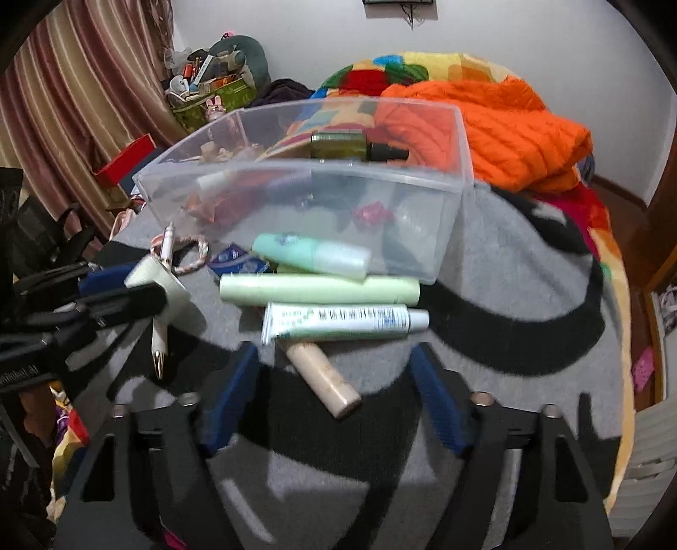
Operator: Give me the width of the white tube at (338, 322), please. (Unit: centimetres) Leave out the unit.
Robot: 1.7
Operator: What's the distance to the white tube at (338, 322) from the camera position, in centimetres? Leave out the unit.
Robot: 12.1
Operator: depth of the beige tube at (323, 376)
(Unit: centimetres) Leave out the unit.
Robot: 11.0
